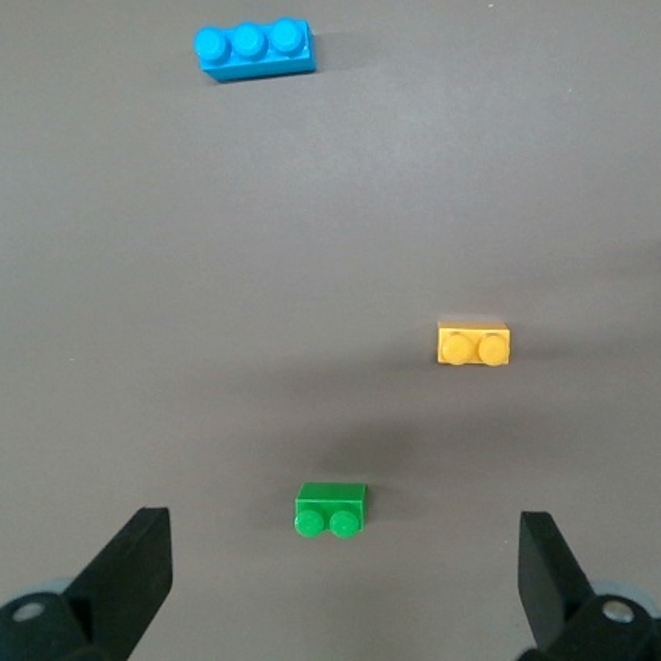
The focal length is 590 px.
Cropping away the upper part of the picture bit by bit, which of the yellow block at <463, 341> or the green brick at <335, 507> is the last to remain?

the green brick

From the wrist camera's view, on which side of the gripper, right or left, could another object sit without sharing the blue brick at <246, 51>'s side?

right

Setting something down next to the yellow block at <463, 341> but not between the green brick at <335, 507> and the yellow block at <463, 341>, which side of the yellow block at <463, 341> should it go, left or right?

right

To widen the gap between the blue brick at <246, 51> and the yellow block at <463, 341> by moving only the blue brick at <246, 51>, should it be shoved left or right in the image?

left

